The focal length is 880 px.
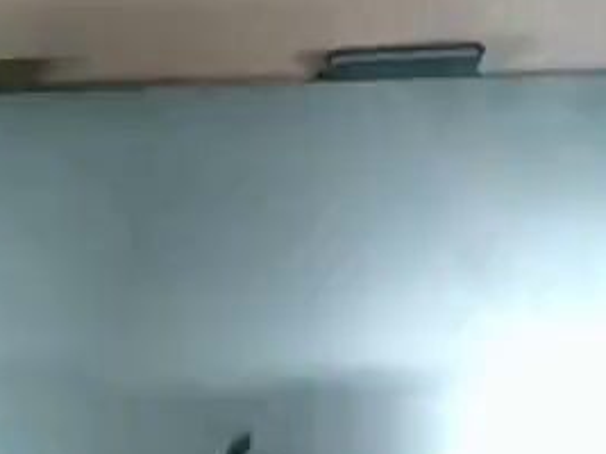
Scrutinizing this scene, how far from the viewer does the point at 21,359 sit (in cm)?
22.0

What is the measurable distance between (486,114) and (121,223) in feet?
0.315

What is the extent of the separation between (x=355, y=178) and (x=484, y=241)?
3.6 centimetres

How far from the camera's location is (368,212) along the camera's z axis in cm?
22.1

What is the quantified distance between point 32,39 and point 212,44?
5.0 centimetres

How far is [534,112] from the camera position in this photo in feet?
0.729

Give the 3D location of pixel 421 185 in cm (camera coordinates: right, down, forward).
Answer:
(3.0, -1.0, 22.1)

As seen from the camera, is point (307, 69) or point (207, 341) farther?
point (307, 69)

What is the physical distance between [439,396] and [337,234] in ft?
0.156

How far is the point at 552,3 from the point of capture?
24.2 centimetres

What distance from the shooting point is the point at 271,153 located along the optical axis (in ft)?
0.731

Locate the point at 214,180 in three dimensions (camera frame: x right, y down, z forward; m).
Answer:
(-0.022, -0.011, 0.223)

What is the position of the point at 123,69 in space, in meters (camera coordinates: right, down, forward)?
(-0.050, -0.044, 0.250)

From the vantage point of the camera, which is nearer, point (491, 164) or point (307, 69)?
point (491, 164)

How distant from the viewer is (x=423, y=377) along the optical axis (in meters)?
0.218

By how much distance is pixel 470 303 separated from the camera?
8.61 inches

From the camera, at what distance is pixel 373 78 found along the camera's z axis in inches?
9.11

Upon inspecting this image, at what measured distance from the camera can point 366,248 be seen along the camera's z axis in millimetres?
220

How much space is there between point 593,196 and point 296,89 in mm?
79

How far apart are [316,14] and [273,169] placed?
0.165 ft

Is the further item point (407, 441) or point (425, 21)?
point (425, 21)
